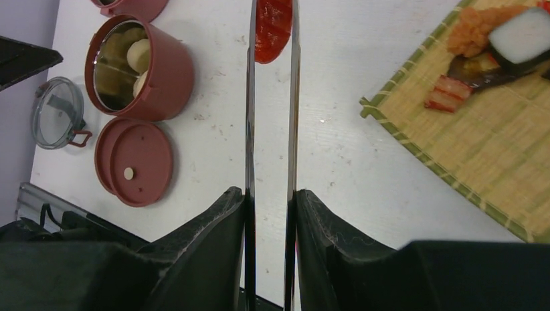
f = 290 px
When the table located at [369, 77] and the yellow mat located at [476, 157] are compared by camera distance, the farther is the table.
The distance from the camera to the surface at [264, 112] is forty-one centimetres.
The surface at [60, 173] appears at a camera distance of sixty-two centimetres.
